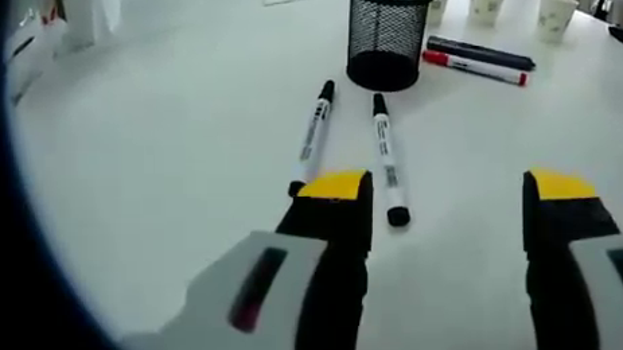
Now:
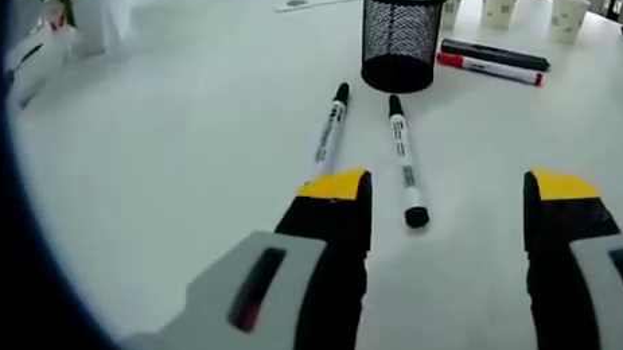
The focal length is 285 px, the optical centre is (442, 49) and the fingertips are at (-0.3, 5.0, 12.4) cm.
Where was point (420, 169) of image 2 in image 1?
[403, 168]
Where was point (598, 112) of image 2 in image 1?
[582, 112]
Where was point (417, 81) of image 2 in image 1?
[402, 79]
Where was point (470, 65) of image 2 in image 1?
[454, 63]
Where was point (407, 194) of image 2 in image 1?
[389, 194]
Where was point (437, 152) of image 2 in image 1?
[421, 151]
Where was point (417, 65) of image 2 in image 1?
[403, 61]
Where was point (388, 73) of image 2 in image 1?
[373, 70]
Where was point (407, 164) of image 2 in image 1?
[389, 164]
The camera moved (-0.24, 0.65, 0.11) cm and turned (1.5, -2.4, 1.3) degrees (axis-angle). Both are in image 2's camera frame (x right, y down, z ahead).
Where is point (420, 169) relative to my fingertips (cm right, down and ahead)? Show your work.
Match in image 1: (403, 168)
Lens distortion: small
Corrected for the turn = (403, 168) rotated by (-1.5, 2.4, -1.3) degrees = (418, 177)
Parallax in y = 177 - 169 = 8 px, too small to triangulate
Depth by eye ≈ 19.8 cm
Right of the camera ≈ -1.6 cm
Down from the camera ≈ 8.9 cm
Offset = (right, down, depth) - fingertips = (-1.6, 8.9, 19.8) - (-0.3, 5.0, 12.4) = (-1.3, 3.9, 7.4) cm
Would closing now pinch that exact spot? no
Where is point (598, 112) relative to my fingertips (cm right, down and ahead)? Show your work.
Match in image 1: (582, 112)
Lens distortion: too large to triangulate
Depth by eye ≈ 29.2 cm
Right of the camera ≈ 18.3 cm
Down from the camera ≈ 7.3 cm
Offset = (right, down, depth) - fingertips = (18.3, 7.3, 29.2) - (-0.3, 5.0, 12.4) = (18.6, 2.3, 16.8) cm
Would closing now pinch that exact spot? no
